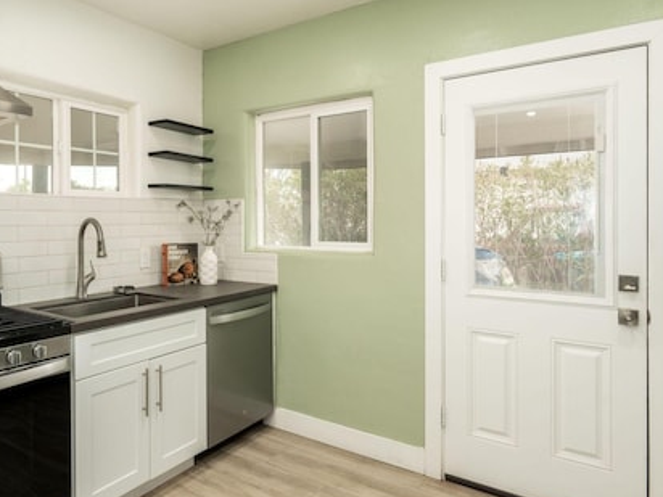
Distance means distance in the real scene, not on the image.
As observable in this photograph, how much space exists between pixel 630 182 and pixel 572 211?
9.5 inches

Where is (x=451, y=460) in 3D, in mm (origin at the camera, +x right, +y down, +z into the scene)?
(601, 1099, 2631)

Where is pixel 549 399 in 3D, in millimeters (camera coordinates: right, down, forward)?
(989, 698, 2407)

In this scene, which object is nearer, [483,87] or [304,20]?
[483,87]

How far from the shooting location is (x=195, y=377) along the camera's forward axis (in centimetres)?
254

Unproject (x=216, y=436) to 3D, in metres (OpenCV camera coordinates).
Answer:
(-0.66, 1.06, 2.67)

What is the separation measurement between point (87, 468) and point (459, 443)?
1.80 m

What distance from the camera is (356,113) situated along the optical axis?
9.78ft

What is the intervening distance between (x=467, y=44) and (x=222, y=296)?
1.84 metres

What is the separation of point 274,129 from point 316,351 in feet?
4.96

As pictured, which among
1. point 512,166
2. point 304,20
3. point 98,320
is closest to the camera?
point 98,320

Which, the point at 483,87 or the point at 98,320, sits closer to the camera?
the point at 98,320

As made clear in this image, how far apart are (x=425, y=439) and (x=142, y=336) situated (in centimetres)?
158

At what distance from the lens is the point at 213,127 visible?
3359 millimetres

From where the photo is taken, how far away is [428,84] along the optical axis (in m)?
2.61

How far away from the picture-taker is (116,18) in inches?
107

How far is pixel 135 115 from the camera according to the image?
2876 millimetres

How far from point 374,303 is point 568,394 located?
1007mm

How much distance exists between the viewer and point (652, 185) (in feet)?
7.20

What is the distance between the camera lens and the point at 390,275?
109 inches

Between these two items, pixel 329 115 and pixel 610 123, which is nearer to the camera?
pixel 610 123

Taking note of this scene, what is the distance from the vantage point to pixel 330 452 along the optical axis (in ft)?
9.46

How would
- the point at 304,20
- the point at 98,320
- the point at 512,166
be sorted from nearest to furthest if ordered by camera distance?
the point at 98,320 < the point at 512,166 < the point at 304,20
